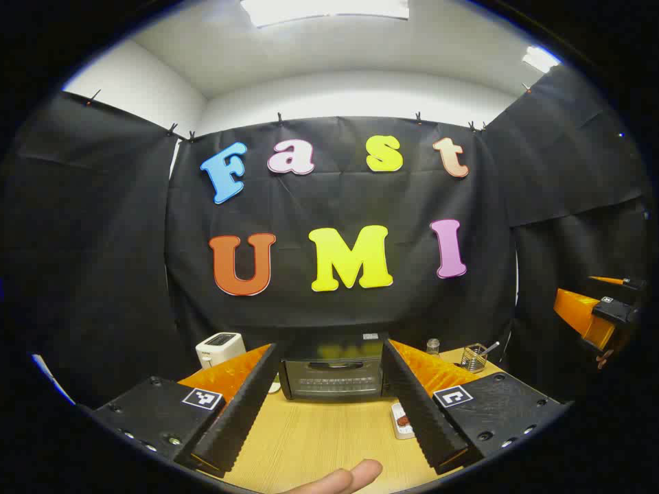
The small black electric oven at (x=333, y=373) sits 51.6 cm from the camera.
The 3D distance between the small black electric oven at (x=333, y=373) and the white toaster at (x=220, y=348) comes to 40.4 cm.
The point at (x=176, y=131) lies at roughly 88.5 cm from the camera.
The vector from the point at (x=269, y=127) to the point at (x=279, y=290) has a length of 97.3 cm.
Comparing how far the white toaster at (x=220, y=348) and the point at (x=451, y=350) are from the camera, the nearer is the white toaster at (x=220, y=348).
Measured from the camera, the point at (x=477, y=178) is 91.6 cm away.
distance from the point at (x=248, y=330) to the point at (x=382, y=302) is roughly 60.6 cm
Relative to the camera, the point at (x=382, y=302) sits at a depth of 88.4 cm.
